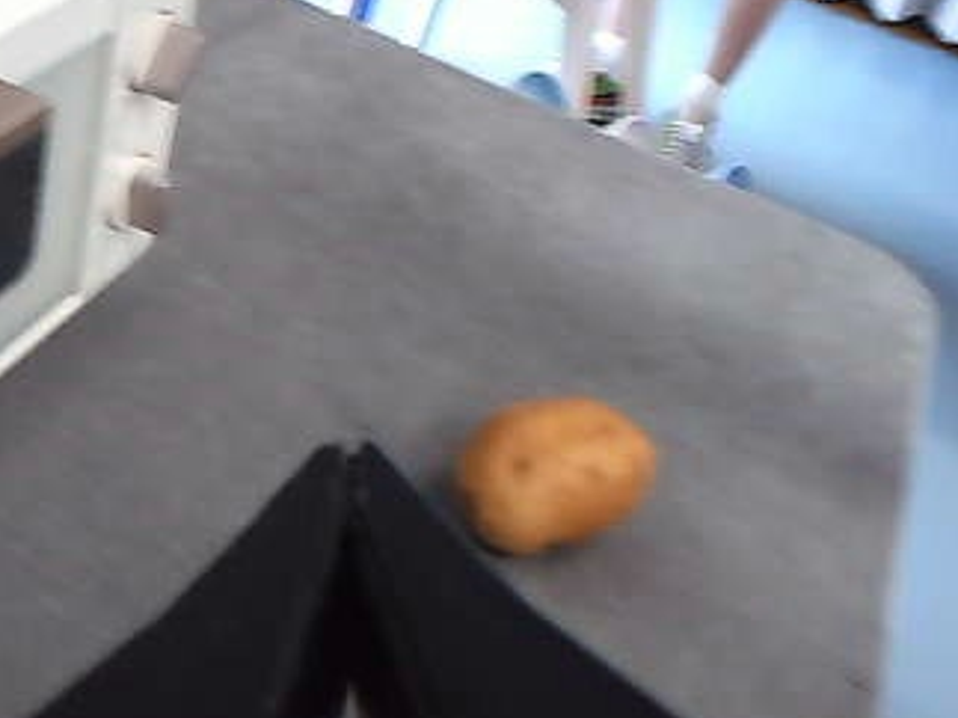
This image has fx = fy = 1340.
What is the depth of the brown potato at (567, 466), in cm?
61.9
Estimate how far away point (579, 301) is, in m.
0.761
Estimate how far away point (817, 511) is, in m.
0.666
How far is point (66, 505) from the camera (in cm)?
55.9
